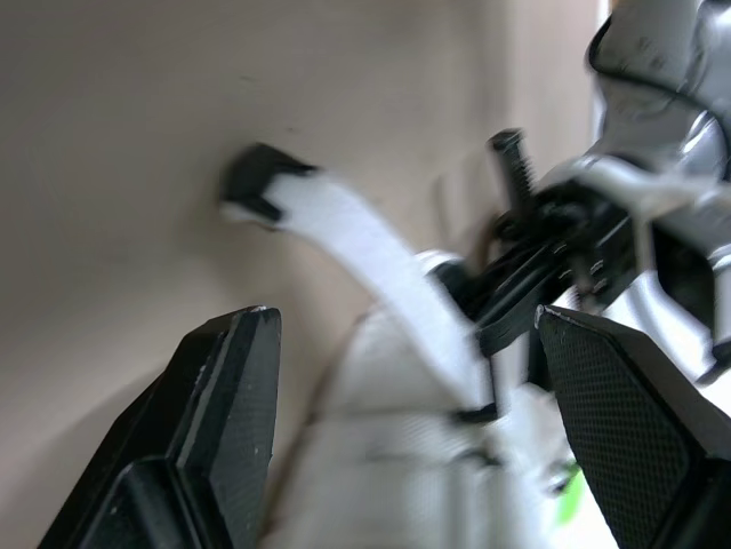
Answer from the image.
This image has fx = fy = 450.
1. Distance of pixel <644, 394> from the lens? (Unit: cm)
6.5 cm.
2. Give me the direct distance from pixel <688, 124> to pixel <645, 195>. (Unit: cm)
Close to 7.3 cm.
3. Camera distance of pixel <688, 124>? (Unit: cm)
About 20.8 cm from the camera.
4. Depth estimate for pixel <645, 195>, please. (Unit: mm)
Pixel <645, 195> sits about 168 mm away.
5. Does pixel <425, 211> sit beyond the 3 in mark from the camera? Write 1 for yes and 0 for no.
1
